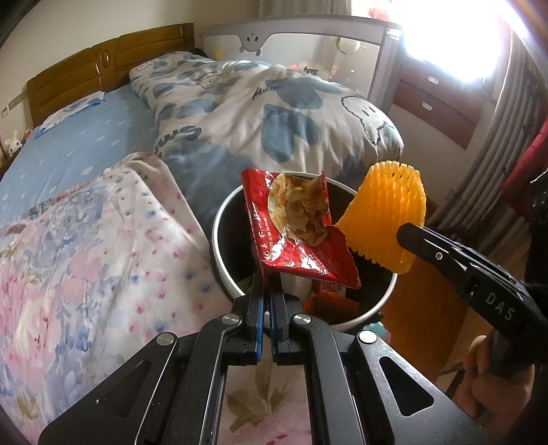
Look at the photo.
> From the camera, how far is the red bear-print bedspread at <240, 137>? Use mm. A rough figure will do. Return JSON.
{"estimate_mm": null}
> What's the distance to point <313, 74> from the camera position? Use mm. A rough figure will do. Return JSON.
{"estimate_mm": 760}
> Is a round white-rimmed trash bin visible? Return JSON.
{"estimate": true}
